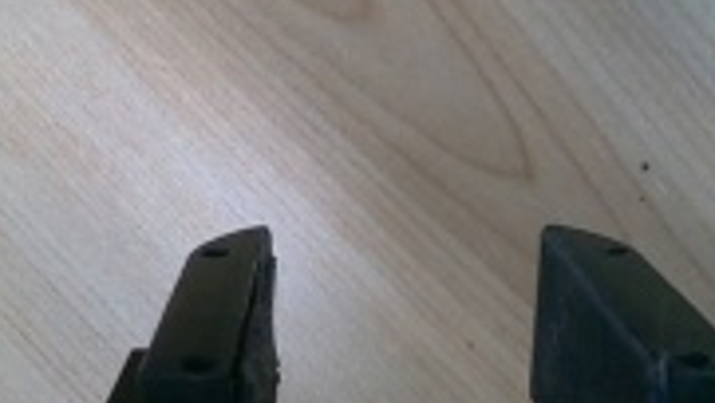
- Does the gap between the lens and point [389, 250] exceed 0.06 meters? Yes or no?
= Yes.
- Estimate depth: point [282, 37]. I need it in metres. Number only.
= 0.150
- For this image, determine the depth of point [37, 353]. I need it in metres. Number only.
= 0.160
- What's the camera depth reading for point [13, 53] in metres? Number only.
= 0.154
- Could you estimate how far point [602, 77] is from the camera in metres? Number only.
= 0.146
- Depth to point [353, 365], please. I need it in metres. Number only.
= 0.155
